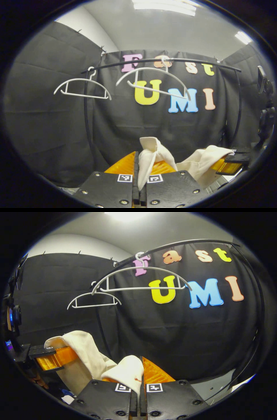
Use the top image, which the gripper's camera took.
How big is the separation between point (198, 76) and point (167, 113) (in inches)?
24.88

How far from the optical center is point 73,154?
681 millimetres

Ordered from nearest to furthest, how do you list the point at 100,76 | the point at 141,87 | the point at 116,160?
the point at 141,87
the point at 116,160
the point at 100,76

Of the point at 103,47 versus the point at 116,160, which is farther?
the point at 103,47

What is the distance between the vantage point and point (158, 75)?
3.406 feet

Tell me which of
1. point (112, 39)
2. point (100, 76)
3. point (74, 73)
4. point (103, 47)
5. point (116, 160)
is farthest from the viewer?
point (112, 39)

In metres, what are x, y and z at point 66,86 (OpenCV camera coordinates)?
(-0.359, -0.102, 0.351)

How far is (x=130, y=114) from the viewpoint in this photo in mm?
990

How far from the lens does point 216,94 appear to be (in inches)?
30.03

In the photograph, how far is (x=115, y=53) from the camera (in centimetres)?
122.6

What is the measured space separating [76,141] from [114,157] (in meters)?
0.49

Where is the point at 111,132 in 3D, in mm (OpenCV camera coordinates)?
(-309, 375, 998)

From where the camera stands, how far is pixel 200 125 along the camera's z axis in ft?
2.50

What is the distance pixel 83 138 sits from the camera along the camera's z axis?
0.86 meters

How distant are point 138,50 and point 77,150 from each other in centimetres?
172.0

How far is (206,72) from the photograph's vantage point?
0.86 meters

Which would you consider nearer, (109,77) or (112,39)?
(109,77)

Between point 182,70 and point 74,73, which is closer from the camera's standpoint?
point 74,73

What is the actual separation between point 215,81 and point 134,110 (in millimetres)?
1065

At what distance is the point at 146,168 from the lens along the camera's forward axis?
0.272 ft

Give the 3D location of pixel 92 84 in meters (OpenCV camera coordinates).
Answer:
(-0.597, -0.290, 1.077)

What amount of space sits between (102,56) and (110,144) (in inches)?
58.06

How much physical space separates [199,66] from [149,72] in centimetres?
68.8
